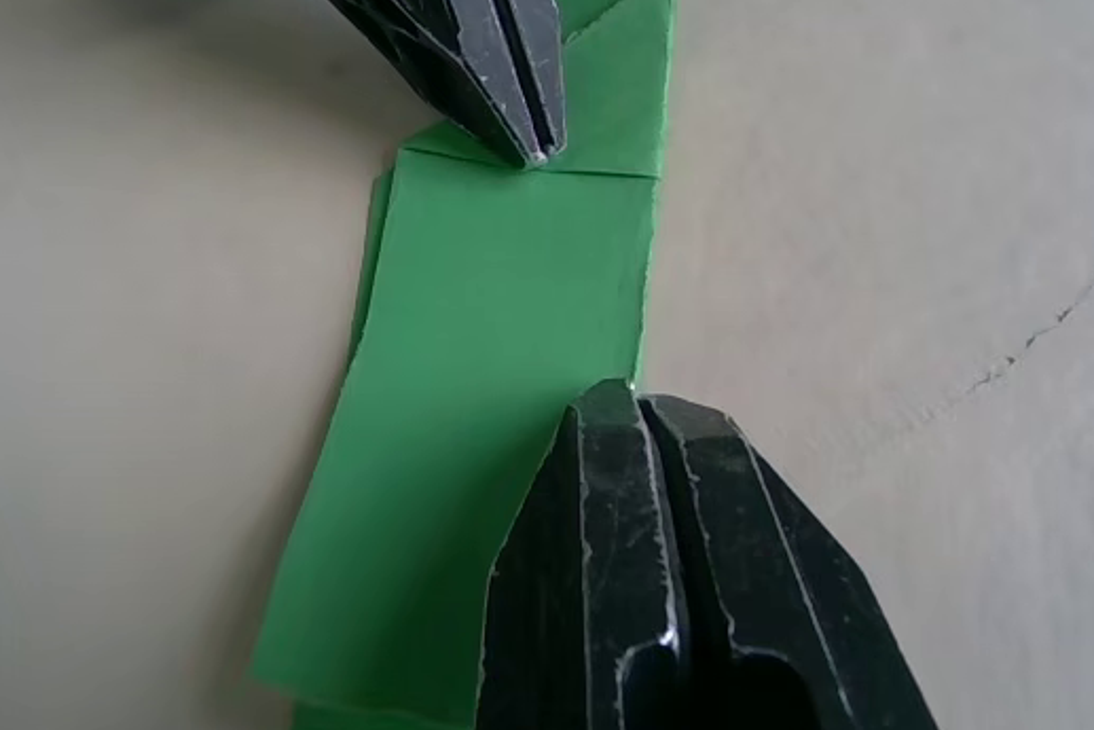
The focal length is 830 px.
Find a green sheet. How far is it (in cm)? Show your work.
Position in the image: (502, 299)
Endpoints: (364, 280), (638, 351)
Size in pixels = √((638 - 364)² + (351 - 280)²) = 283 px
Actual size ≈ 4.0 cm
Depth = focal length × actual size / size in pixels = 830 × 4.0 / 283 = 11.7 cm
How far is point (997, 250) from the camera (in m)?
0.114
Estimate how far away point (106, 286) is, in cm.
11.6
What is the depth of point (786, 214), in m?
0.116
